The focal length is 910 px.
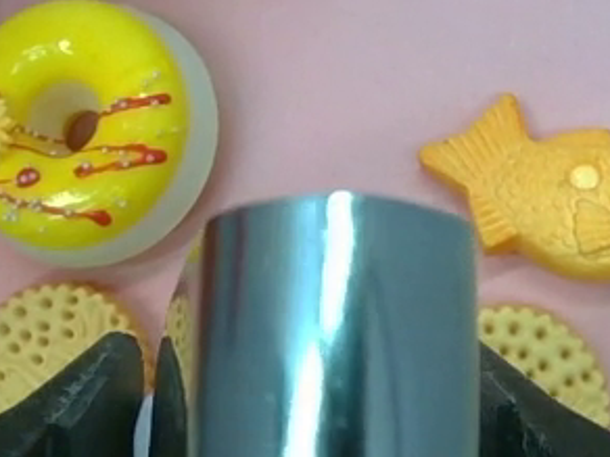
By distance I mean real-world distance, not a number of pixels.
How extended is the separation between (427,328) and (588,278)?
11.9 cm

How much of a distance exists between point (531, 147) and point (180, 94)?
8.5 cm

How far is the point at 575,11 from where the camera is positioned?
23.3 cm

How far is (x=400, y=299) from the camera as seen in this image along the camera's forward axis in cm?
10.3

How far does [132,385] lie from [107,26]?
0.115 meters

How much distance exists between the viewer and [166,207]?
0.219 m

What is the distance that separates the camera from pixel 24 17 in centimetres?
22.7

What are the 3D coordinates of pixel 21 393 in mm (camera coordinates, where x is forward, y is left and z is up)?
(230, 72, -42)

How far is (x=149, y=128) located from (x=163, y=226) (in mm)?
24

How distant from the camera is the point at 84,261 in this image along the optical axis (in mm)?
224

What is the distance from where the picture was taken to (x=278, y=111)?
241mm

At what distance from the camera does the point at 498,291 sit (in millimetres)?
224

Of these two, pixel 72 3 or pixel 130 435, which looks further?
pixel 72 3

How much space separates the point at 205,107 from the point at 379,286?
0.434ft

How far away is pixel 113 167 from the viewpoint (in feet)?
0.694

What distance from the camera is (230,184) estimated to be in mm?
239

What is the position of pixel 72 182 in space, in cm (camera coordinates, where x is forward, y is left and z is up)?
(21.3, 5.5, 1.1)

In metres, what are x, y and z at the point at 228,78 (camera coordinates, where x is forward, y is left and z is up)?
(0.245, 0.021, 0.040)
